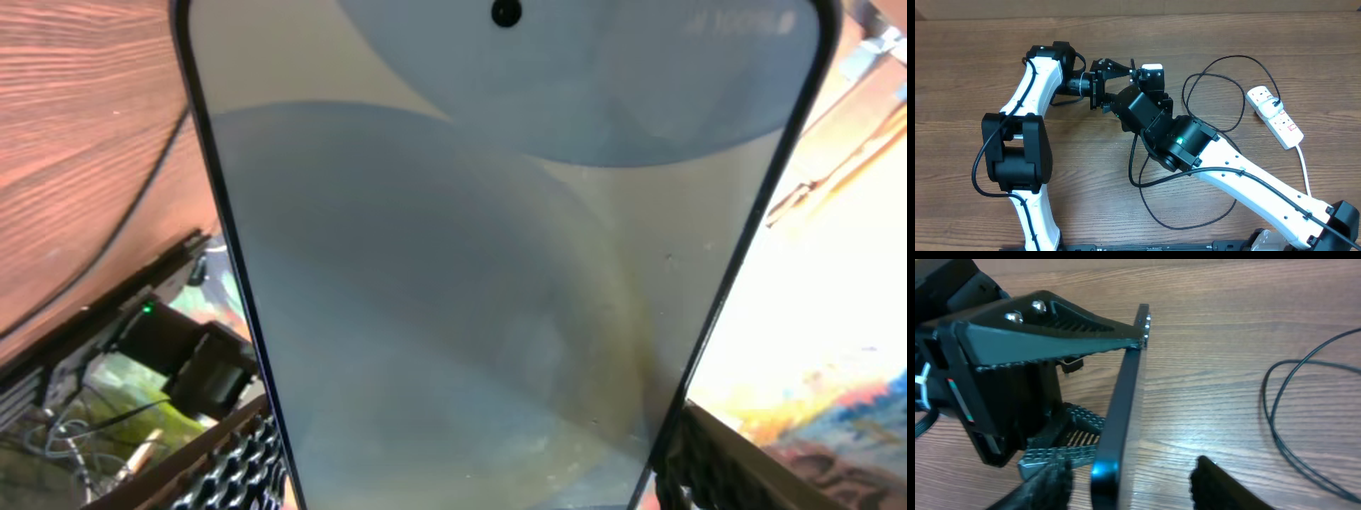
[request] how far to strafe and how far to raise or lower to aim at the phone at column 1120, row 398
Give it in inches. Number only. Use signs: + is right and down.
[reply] [-0.2, -1.3]
